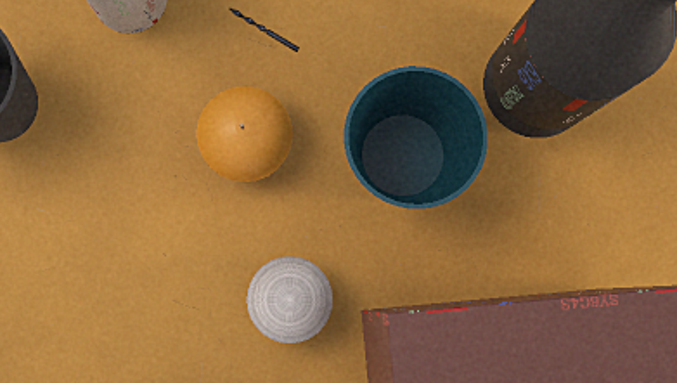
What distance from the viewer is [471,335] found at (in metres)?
0.55

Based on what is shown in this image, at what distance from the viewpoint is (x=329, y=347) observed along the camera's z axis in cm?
77.1

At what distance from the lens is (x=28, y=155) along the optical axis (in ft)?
2.55

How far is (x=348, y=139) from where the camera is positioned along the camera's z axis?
694 mm

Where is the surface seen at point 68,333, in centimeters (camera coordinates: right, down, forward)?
(-18.4, 9.7, 76.6)

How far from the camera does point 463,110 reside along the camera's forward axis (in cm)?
71.8

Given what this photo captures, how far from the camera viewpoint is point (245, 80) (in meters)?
0.79

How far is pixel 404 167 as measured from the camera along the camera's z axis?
78.1 centimetres

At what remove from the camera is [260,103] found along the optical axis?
0.73 metres

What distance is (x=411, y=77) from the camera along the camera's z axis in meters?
0.71
